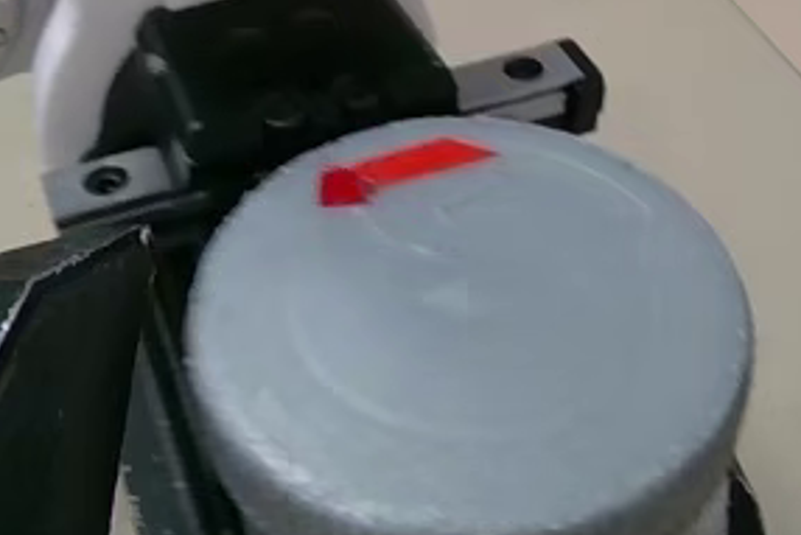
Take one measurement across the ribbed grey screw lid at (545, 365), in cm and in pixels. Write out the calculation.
Actual size: about 4.6 cm
Edges: (191, 365), (749, 365)
Apparent size = 749 - 191 = 558 px
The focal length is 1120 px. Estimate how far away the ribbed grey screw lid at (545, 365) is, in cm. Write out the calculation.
Depth = focal length * actual size / apparent size = 1120 * 4.6 / 558 = 9.2 cm
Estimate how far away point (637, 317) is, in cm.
9.4
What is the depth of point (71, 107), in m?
0.151
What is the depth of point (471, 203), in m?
0.106
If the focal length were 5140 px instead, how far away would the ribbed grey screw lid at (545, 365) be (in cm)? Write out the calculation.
Depth = focal length * actual size / apparent size = 5140 * 4.6 / 558 = 42.4 cm
